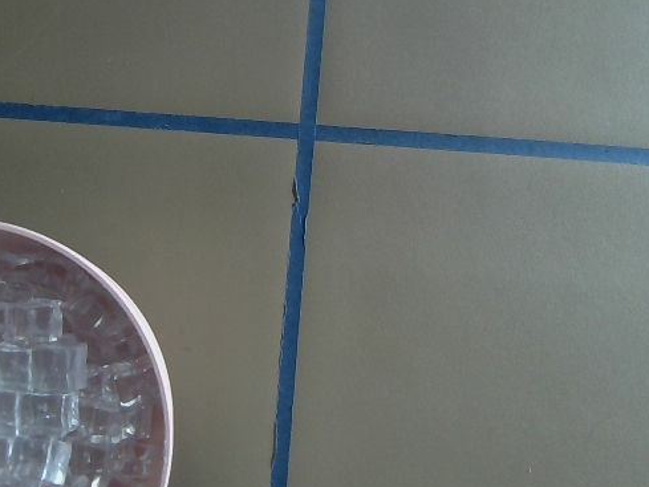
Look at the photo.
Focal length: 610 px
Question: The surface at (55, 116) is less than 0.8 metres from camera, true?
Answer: yes

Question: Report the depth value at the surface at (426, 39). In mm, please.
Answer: 382 millimetres.

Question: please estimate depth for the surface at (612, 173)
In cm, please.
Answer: About 38.6 centimetres.

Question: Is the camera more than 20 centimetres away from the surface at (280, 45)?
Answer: yes

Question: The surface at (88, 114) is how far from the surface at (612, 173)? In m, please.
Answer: Straight line: 0.327 metres.

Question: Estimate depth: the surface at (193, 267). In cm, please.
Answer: The camera is 37.7 centimetres from the surface at (193, 267).

